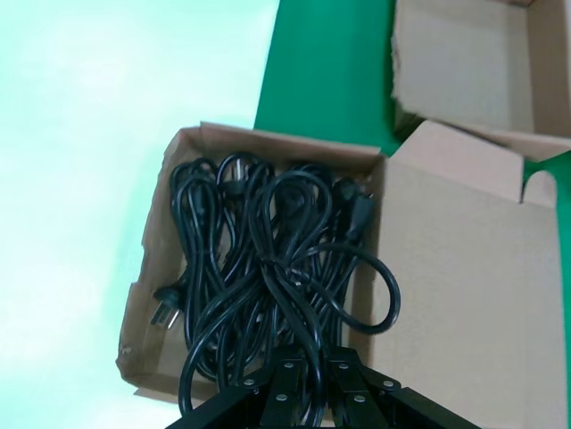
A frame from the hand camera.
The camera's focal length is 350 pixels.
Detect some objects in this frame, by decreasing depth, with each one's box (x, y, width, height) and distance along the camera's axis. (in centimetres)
- brown cardboard box: [393, 0, 178, 160]; 44.6 cm
- brown cardboard box: [117, 122, 450, 307]; 35.1 cm

